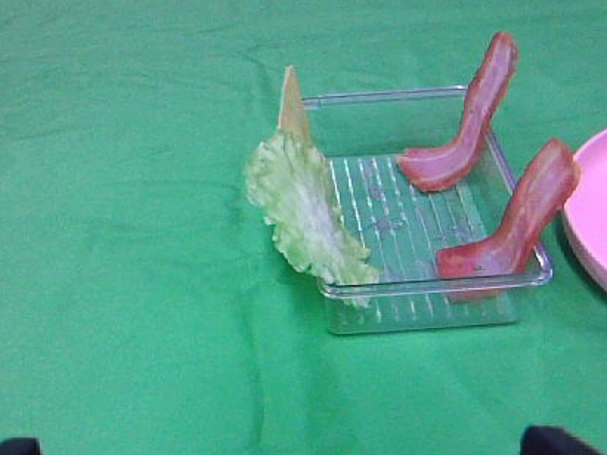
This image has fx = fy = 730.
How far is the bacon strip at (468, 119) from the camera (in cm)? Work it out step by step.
True size ≈ 10.8 cm
Edge pixels: (415, 185), (516, 60)
Size in pixels = √((516 - 415)² + (185 - 60)²) = 161 px
Distance = focal length × true size / size in pixels = 730 × 10.8 / 161 = 49.0 cm
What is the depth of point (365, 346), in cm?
44.2
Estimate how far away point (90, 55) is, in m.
0.66
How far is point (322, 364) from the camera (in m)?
0.43
